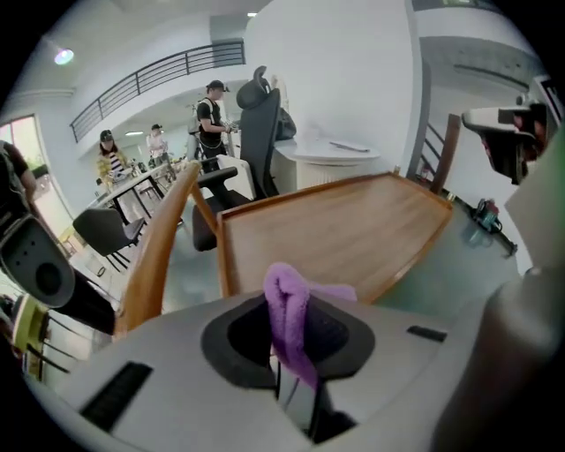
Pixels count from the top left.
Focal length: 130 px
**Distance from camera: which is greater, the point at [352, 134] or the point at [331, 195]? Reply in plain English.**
Seen from the camera, of the point at [352, 134] and the point at [331, 195] the further one is the point at [352, 134].

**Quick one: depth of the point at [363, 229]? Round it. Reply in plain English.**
The point at [363, 229] lies at roughly 23 centimeters from the camera.

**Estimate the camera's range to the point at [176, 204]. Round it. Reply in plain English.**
From where the picture was taken, the point at [176, 204] is about 12 centimeters away.

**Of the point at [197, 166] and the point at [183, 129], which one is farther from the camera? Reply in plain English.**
Ranking the point at [183, 129] and the point at [197, 166] by depth, the farther comes out as the point at [183, 129].

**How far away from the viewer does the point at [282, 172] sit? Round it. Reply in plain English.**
The point at [282, 172] is at a depth of 80 centimeters.

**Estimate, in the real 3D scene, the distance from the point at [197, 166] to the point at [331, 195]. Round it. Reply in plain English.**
Measured point to point, the point at [197, 166] and the point at [331, 195] are 31 centimeters apart.

